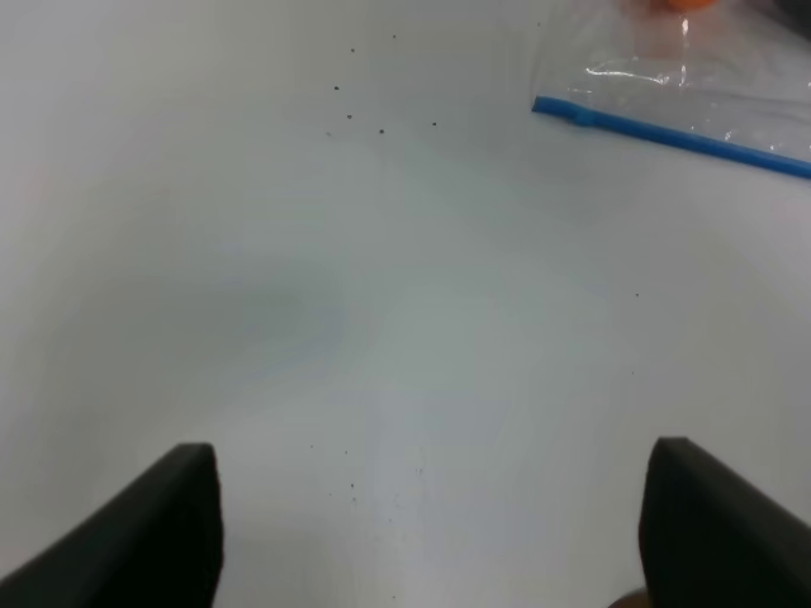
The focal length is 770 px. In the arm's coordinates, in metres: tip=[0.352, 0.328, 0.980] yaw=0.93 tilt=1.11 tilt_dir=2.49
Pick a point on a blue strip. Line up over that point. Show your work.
Blue strip: at (553, 107)
Going straight down, the gripper lands: below the image
Error right in the image ≈ 0.093 m
Error up in the image ≈ 0.367 m
Image right, in the arm's axes = (cos(yaw), sin(yaw)) = (cos(0.93), sin(0.93)) = (0.598, 0.802)
Image up, in the arm's axes = (-sin(yaw), cos(yaw)) = (-0.802, 0.598)
Move = error right × image right + error up × image up = 0.093 × (0.598, 0.802) + 0.367 × (-0.802, 0.598) = (-0.239, 0.294) m
Target = tip + move = (0.352, 0.328) + (-0.239, 0.294) = (0.113, 0.622) m
Length of the move = √((-0.239)² + 0.294²) = 0.379 m
Lined up before the move (within 0.02 m)? 0.379 ≥ 0.02, so no
